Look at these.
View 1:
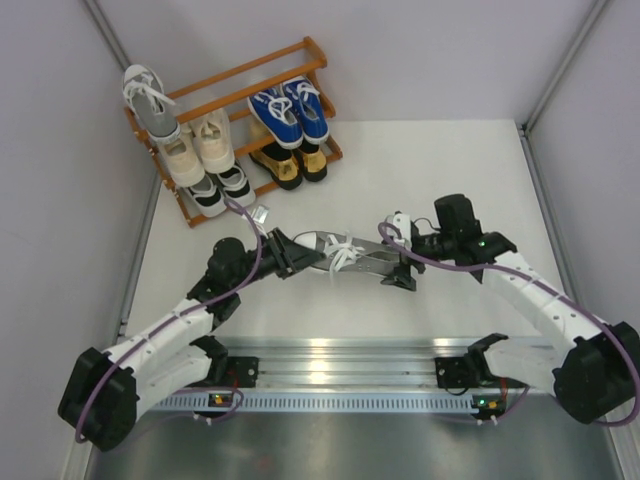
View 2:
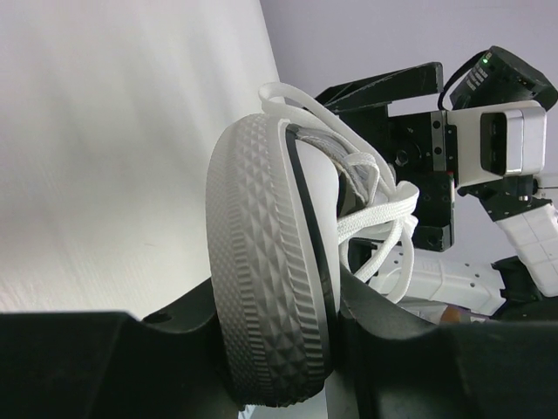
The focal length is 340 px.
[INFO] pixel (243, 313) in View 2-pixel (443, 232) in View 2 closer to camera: pixel (243, 313) in View 2
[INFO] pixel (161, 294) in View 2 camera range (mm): 329
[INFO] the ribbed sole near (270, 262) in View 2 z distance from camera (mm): 77
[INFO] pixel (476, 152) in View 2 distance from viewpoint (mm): 250
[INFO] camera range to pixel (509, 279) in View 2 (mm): 487
